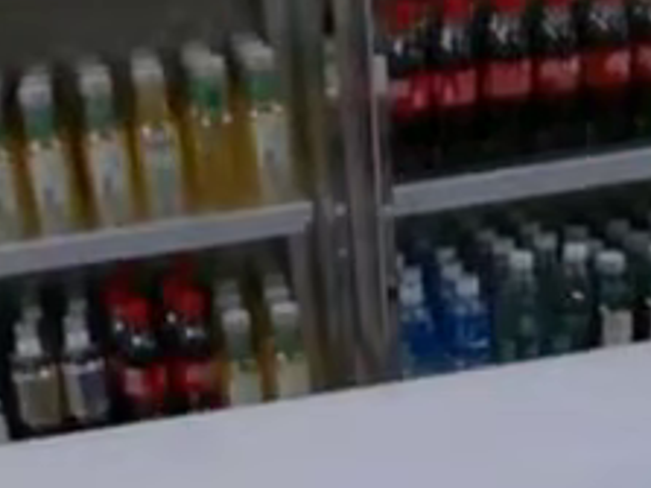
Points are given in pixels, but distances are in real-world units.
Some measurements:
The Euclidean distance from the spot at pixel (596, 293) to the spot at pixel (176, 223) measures two feet.
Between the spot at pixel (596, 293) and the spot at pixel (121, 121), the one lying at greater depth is the spot at pixel (596, 293).
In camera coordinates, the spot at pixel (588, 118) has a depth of five feet.
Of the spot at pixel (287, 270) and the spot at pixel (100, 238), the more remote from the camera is the spot at pixel (287, 270).
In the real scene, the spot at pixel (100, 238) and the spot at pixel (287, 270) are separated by one foot, point to point.
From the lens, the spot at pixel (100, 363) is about four feet away.
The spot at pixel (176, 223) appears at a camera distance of four feet.
